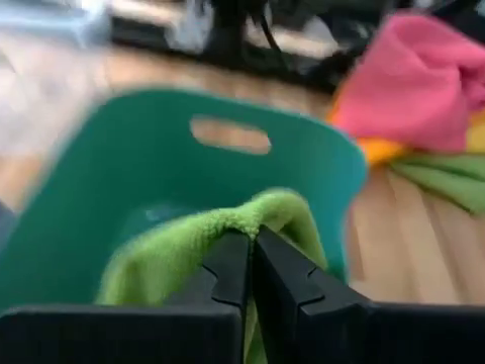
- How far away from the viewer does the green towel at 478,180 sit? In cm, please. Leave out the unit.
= 38.0
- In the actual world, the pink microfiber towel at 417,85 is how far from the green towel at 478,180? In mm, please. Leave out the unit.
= 134
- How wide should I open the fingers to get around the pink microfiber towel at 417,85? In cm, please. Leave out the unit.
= 13.8
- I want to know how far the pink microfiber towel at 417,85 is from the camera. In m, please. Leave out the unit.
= 0.370
